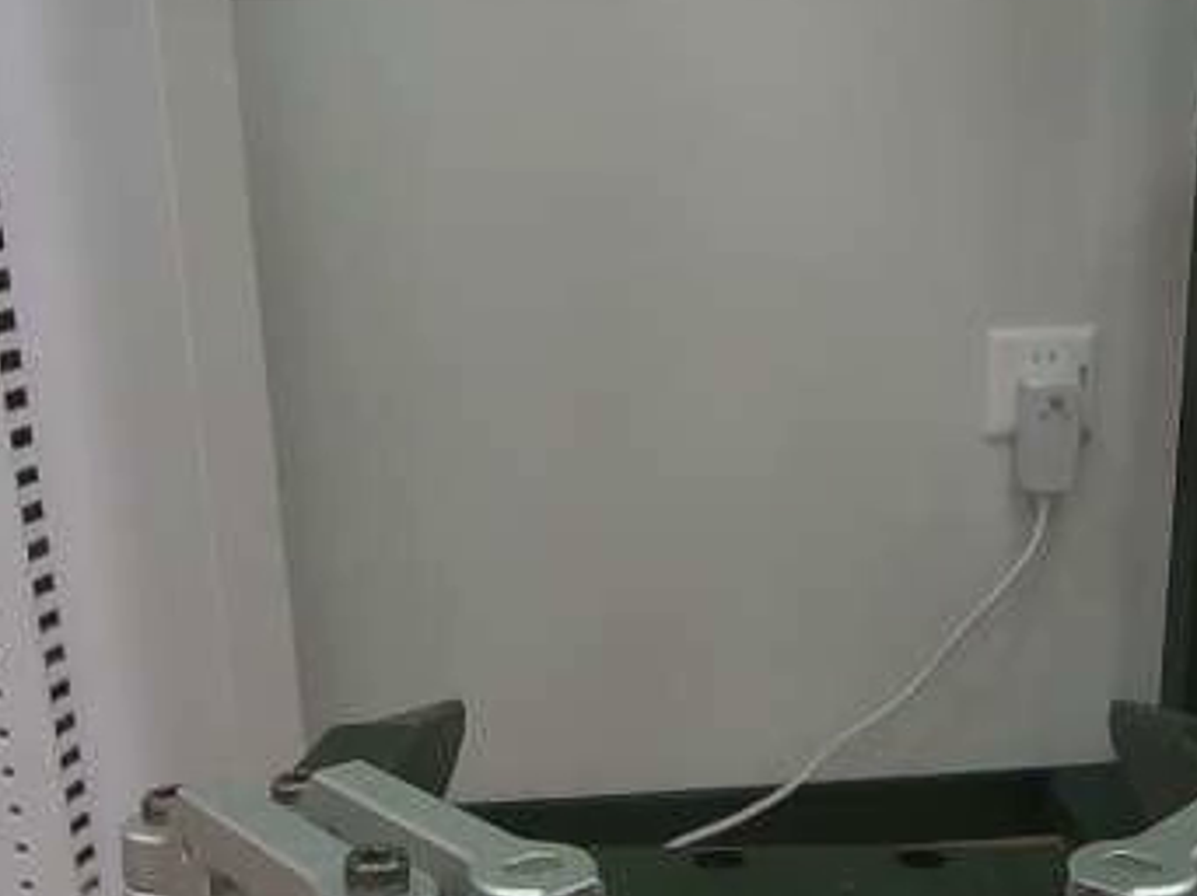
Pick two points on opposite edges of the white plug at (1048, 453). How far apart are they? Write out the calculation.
Real span ≈ 8.8 cm
Edge pixels: (1048, 379), (1048, 495)
Apparent span = 495 − 379 = 116 px
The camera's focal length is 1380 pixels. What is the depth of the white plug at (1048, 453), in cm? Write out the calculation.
Depth = focal length × real span ÷ apparent span = 1380 × 8.8 ÷ 116 = 104.7 cm
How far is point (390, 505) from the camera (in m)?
1.037
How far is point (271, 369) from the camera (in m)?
0.996
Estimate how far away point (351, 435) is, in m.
1.019
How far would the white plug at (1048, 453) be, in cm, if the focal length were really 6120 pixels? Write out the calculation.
Depth = focal length × real span ÷ apparent span = 6120 × 8.8 ÷ 116 = 464.3 cm
